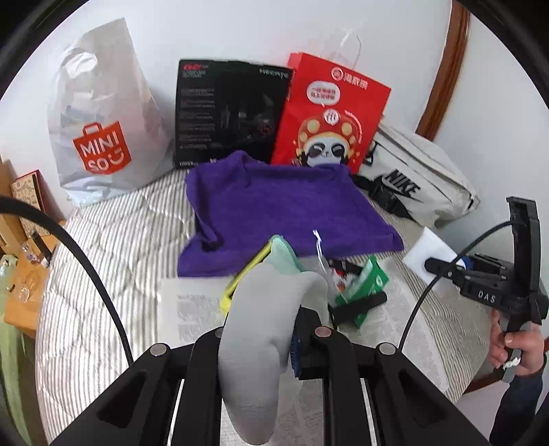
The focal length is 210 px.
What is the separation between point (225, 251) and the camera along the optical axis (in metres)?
0.249

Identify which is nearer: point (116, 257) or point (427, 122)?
point (116, 257)

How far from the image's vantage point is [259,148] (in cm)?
41.6

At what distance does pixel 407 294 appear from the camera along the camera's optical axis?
294 millimetres

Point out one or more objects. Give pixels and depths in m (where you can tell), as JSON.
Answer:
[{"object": "towel", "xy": [275, 209], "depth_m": 0.365}, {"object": "grey glove", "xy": [261, 343]}]

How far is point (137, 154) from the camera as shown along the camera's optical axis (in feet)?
0.922

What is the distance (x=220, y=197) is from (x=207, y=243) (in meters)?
0.130

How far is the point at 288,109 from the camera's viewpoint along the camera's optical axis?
0.358 m

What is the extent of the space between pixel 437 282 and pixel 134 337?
0.370 metres

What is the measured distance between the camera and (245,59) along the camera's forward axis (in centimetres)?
32.6

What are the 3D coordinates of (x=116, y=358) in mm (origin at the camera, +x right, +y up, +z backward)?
(-175, -135, -160)

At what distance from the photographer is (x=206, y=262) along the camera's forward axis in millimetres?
241

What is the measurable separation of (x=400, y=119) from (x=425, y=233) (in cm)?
58.4

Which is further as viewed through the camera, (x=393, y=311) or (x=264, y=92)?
(x=264, y=92)

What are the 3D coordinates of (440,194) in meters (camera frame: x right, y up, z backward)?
(0.416, 0.109, -0.386)

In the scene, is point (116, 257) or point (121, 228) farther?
point (121, 228)

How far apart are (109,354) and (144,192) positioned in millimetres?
295

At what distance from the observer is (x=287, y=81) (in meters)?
0.315
